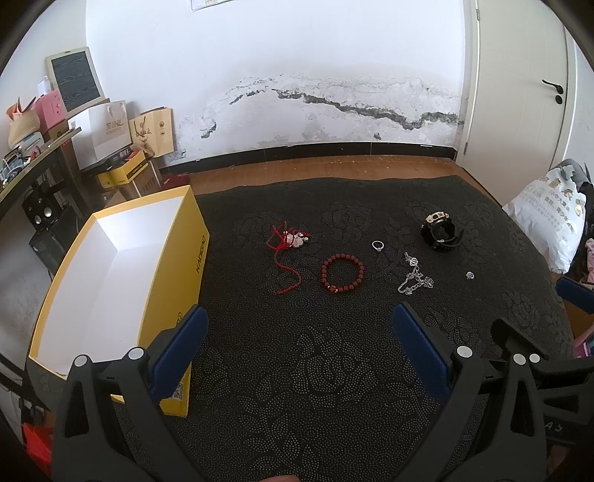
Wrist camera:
Tell me the distance between the open yellow box at (111, 274) and the spot at (153, 69). Roughly 154.9 cm.
What's the z-distance of the open yellow box at (111, 274) from the camera? Maybe 33.2 cm.
From the black watch at (441, 232), how far is the black patterned mat at (297, 371)? approx 33.8 cm
